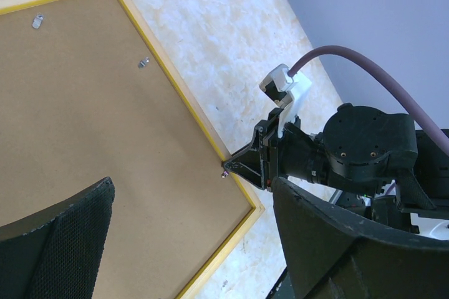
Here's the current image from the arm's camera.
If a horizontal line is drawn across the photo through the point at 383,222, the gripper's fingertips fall above it.
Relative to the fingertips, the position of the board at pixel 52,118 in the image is higher.
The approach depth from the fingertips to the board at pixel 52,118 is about 15.5cm.
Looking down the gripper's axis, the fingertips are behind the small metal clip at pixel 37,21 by 26.0cm.
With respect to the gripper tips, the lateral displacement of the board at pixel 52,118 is 17.0cm left.
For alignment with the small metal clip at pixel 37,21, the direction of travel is left.
